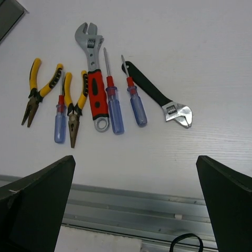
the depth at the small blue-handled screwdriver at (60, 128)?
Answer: 43.5 cm
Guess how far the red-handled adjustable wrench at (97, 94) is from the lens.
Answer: 42.3 cm
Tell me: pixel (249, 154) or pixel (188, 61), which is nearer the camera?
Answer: Pixel (249, 154)
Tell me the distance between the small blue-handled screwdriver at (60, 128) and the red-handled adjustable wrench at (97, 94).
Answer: 10.5 cm
